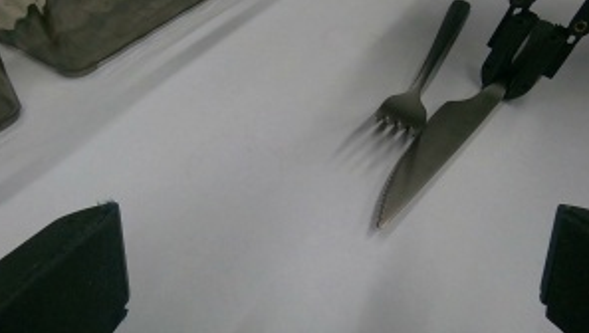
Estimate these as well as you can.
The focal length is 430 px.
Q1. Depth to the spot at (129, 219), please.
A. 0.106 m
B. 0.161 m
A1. B

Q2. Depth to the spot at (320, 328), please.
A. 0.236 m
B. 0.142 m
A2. B

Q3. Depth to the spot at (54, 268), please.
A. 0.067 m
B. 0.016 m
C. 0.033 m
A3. A

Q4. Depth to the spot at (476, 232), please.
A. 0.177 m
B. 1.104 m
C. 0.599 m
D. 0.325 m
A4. A

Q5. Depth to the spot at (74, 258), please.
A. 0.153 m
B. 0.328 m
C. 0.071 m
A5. C

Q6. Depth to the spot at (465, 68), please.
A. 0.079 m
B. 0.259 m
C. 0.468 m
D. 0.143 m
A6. B

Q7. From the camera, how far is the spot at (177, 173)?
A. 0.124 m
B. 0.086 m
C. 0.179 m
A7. C

